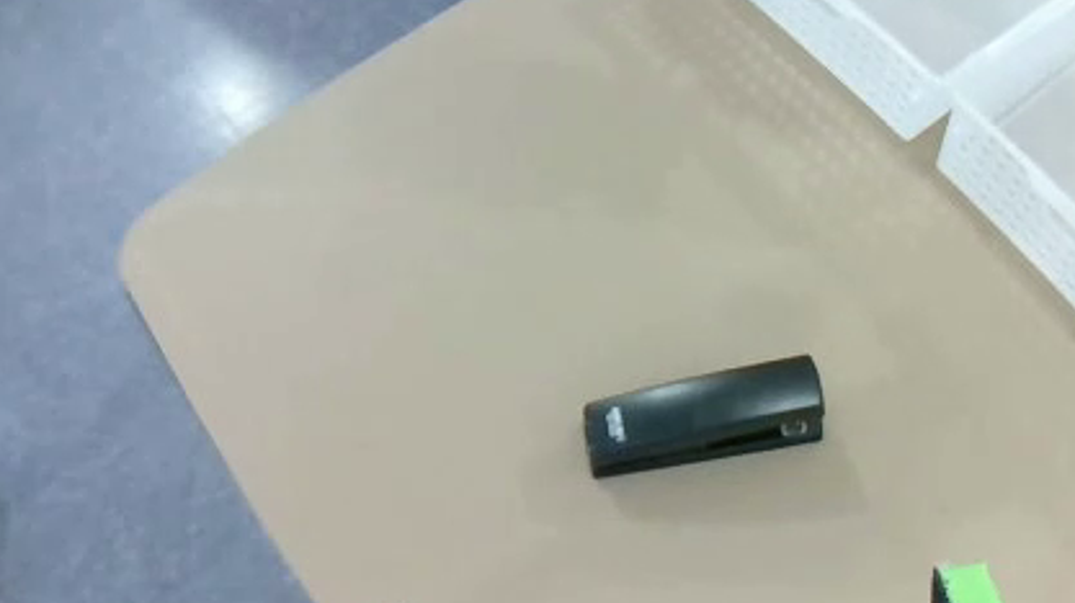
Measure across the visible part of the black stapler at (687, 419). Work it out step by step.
Actual size ≈ 11.3 cm
Endpoints: (585, 437), (821, 396)
Size in pixels = √((821 − 585)² + (437 − 396)²) = 240 px
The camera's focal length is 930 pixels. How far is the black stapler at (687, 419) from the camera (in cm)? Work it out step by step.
Distance = focal length × actual size / size in pixels = 930 × 11.3 / 240 = 43.8 cm
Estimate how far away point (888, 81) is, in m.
0.508
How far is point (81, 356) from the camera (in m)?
1.511
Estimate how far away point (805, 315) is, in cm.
50.0
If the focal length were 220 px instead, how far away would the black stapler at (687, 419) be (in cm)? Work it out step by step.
Distance = focal length × actual size / size in pixels = 220 × 11.3 / 240 = 10.4 cm
